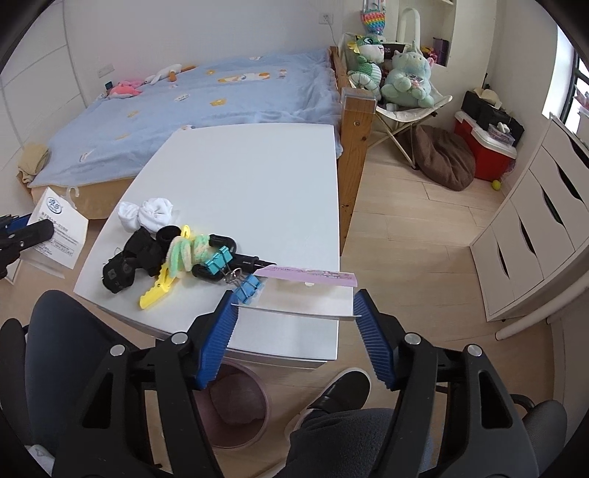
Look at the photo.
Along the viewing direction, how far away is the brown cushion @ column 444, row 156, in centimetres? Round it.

101 cm

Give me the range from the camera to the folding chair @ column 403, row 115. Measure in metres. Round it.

0.87 m

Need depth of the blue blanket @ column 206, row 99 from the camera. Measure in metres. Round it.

0.74 m

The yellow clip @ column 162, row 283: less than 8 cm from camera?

no

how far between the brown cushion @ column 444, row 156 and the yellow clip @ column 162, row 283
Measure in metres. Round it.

1.36 m

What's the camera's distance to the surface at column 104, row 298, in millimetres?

194 mm

